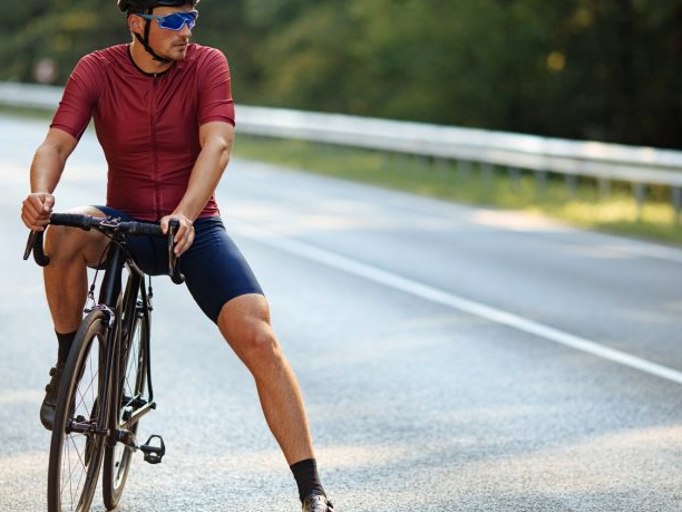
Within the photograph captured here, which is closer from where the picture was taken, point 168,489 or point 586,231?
point 168,489

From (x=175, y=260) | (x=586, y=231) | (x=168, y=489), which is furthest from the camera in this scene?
(x=586, y=231)

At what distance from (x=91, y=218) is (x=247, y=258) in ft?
57.8

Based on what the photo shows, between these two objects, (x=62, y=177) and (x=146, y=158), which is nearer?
(x=146, y=158)

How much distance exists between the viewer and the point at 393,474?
41.7ft

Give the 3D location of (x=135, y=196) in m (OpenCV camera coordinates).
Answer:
(-0.75, -0.22, 11.01)

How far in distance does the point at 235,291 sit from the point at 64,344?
2.35 feet

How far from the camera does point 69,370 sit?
33.2 feet

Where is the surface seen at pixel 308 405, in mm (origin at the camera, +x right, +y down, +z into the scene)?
(-170, 771, 15528)

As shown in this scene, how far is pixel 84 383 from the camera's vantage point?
10.5 metres

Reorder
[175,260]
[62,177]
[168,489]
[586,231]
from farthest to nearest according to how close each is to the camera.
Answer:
[62,177] → [586,231] → [168,489] → [175,260]

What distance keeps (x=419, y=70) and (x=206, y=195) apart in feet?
218

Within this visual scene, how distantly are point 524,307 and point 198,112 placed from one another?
12096 mm

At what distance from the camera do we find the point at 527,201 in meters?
42.6

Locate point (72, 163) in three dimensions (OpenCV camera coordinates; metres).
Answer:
(-4.78, -1.65, 53.55)

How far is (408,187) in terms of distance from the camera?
4752 centimetres

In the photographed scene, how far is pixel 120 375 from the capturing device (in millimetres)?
10911

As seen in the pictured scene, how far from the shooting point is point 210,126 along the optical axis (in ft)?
35.4

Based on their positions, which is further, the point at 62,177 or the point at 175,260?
the point at 62,177

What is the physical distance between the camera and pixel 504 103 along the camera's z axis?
254ft

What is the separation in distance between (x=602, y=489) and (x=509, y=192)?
33.0 metres

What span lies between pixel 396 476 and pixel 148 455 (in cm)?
152

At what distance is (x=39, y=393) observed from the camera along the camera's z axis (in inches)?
635
